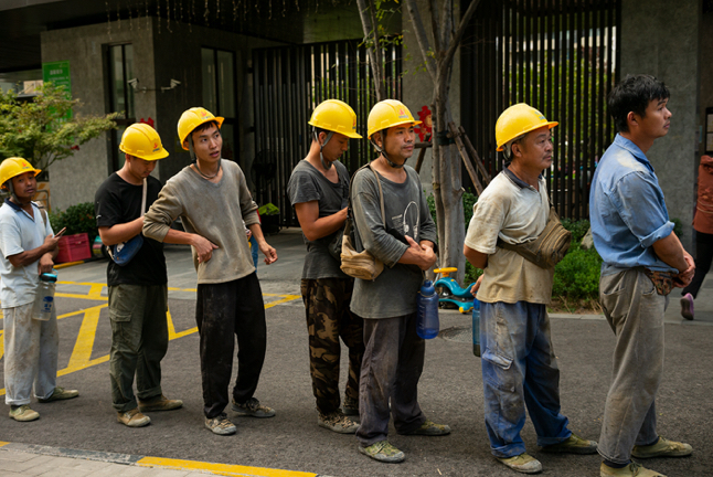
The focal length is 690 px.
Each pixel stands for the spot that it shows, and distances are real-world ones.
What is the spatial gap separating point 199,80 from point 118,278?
42.2ft

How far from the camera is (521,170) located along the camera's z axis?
12.4 feet

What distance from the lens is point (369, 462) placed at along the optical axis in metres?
3.94

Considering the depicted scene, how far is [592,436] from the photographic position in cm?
421

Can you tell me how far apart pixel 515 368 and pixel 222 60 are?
1570 cm

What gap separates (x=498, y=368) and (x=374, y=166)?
136 centimetres

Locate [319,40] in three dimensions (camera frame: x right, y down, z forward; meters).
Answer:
(-1.05, -5.62, 19.56)

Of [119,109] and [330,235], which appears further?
[119,109]

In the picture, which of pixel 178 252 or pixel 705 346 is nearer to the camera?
pixel 705 346

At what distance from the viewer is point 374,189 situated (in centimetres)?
397

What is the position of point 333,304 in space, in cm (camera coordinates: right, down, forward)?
(-15, 43, 446)

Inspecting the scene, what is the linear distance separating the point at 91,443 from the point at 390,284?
226 centimetres

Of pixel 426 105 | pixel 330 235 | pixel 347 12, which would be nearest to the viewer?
pixel 330 235

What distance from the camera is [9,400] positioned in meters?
5.12

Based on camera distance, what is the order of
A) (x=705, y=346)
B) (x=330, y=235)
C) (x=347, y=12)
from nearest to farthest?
(x=330, y=235) < (x=705, y=346) < (x=347, y=12)

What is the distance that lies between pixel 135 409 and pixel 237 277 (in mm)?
1253

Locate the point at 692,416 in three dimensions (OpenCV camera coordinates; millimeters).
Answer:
(2173, 1152, 4447)

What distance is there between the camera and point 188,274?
11.7 meters

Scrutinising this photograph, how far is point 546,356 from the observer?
3850mm

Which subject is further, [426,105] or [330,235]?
[426,105]

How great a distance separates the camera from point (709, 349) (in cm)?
603

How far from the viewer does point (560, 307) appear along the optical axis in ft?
26.4

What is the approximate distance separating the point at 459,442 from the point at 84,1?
13.2 m
